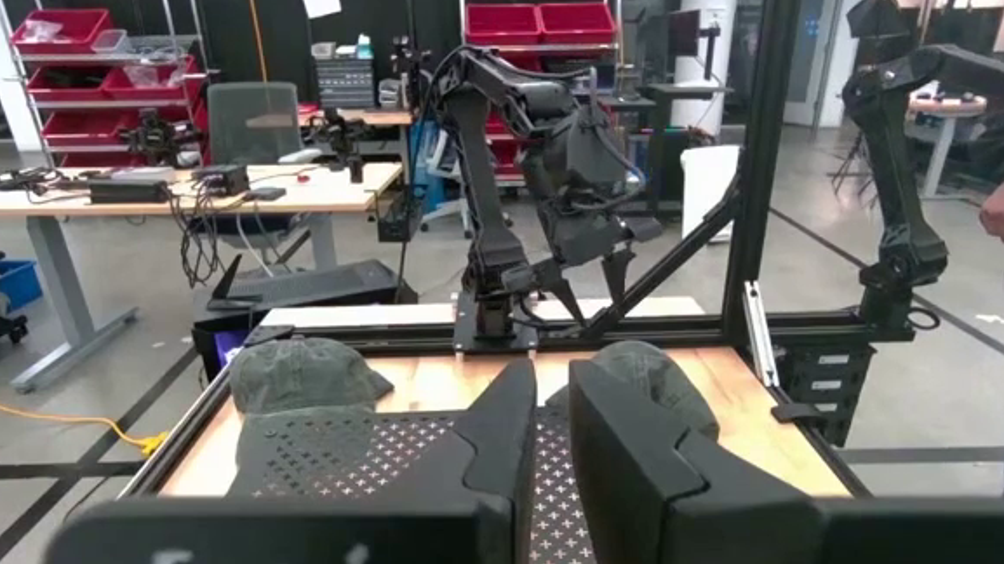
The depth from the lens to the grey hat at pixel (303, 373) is 67.6 cm.
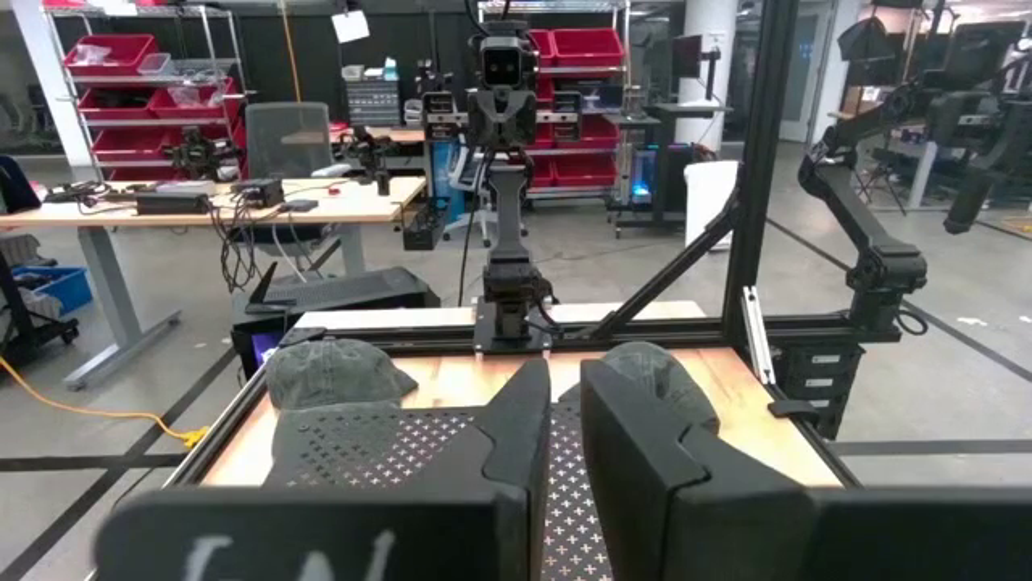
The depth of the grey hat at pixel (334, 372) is 67.6 cm.
